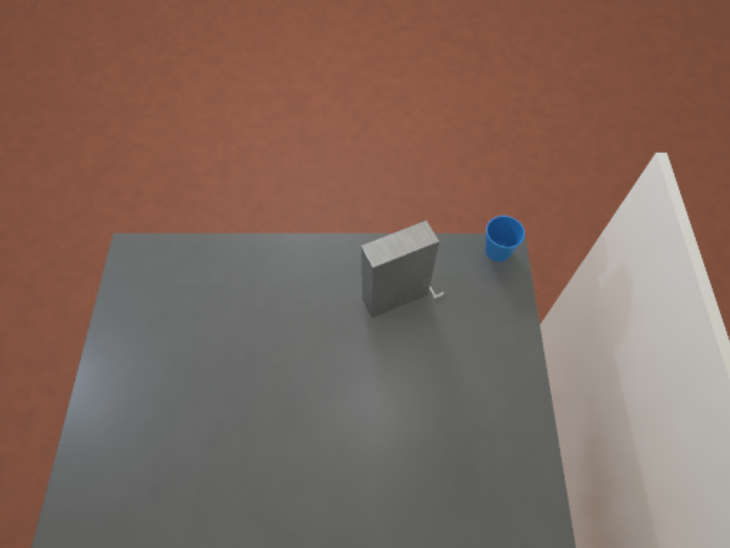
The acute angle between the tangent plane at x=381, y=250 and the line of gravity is 90 deg.
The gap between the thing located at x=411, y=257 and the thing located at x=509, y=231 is 16.1 centimeters.
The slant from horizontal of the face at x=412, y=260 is 89 deg.
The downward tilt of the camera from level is 61 deg.
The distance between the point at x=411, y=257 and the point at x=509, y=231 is 34.0 centimeters.
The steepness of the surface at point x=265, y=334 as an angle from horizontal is 0 deg.
